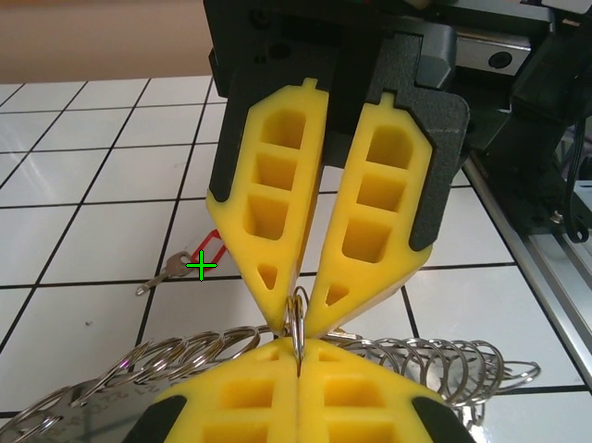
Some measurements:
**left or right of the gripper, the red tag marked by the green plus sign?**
Aligning the TCP with the red tag marked by the green plus sign requires a shift to the left.

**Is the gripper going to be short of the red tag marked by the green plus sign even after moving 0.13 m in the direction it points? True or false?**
True.

